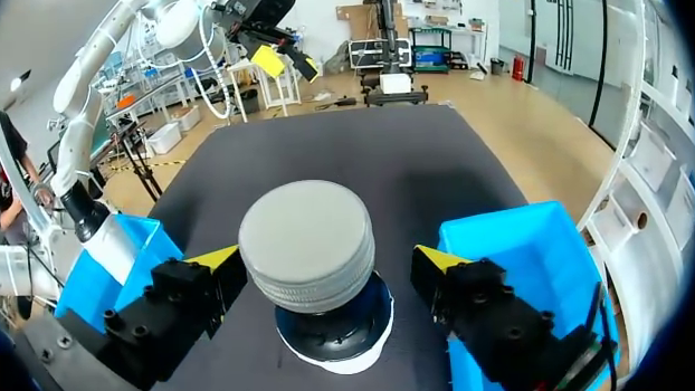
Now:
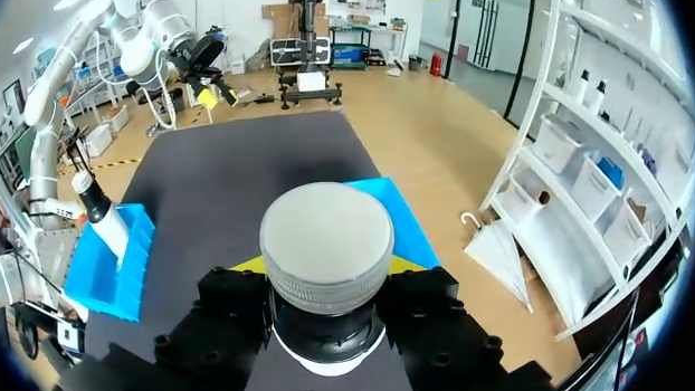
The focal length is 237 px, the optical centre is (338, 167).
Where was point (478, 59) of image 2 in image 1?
[560, 61]
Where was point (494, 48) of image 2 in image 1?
[575, 47]
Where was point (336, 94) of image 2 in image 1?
[423, 97]
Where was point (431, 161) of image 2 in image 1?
[526, 174]
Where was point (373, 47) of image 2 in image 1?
[454, 50]
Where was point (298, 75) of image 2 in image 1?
[382, 77]
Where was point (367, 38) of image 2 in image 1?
[447, 39]
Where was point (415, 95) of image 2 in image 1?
[502, 100]
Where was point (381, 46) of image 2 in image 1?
[462, 48]
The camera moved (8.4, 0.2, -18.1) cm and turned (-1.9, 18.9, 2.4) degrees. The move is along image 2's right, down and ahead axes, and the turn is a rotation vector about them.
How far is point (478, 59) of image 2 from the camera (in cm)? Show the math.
In image 1: (560, 61)
Lens distortion: too large to triangulate
Depth ≈ 300.9 cm
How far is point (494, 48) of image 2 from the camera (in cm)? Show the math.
In image 1: (575, 47)
Lens distortion: too large to triangulate
Depth ≈ 263.7 cm
